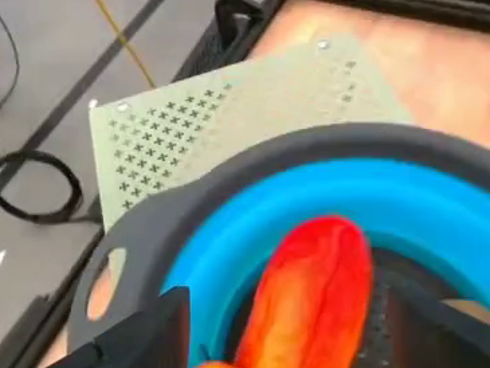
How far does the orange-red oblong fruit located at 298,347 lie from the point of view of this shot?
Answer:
7.3 in.
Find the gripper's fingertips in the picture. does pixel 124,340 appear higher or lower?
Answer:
Lower.
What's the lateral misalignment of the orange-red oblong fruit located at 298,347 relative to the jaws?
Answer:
0.5 in right.
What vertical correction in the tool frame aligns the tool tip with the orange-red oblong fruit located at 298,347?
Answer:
2.2 in down.
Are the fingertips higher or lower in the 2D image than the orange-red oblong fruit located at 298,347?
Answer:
Higher.
